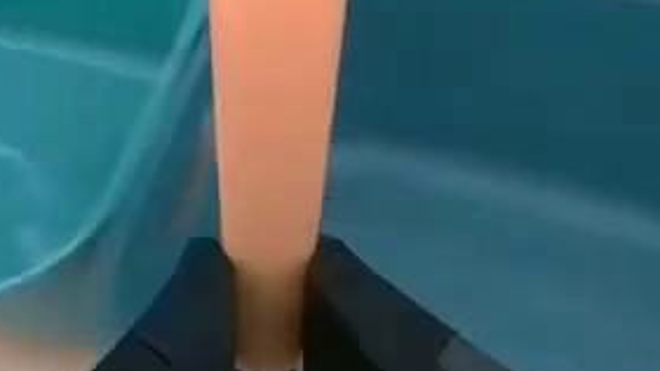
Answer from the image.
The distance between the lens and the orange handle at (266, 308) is 10.3 cm.
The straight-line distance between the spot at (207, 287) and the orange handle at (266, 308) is 1.6 cm.
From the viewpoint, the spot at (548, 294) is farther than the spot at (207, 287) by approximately 24.9 cm.
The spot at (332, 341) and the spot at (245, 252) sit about 1.7 cm from each other.
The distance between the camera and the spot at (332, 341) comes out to 8.9 cm.
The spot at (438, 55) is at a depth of 31.3 cm.
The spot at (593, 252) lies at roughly 34.6 cm from the camera.
